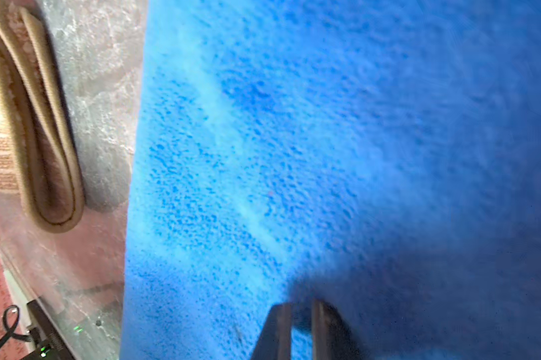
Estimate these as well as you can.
1. Lateral offset direction of the tan striped cloth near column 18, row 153 relative to the TCP: left or right?
left
2. Tell me how much farther the gripper must advance to line up with the tan striped cloth. Roughly is fine.
approx. 105 mm
